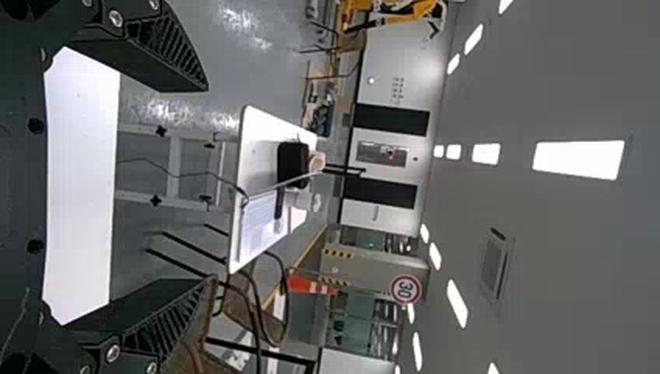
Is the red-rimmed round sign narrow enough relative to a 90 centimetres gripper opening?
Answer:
Yep
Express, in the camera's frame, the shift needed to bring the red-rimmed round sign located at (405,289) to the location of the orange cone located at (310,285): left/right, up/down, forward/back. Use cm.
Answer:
left: 135.8, up: 5.5, back: 2.9
